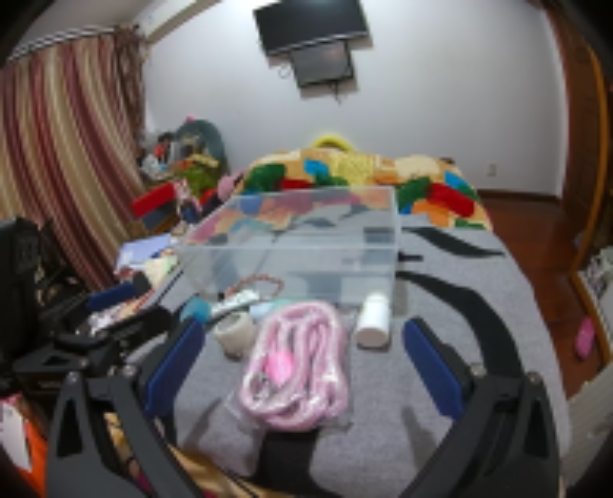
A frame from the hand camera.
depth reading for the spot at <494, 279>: 20.4 cm
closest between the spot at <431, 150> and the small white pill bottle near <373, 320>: The small white pill bottle near <373, 320>
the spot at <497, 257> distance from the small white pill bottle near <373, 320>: 21.0 cm
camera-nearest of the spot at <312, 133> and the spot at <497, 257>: The spot at <497, 257>
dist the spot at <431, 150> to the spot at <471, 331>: 174.8 cm
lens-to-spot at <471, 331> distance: 16.7 cm
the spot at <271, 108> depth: 154.3 cm
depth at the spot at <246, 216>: 39.9 cm
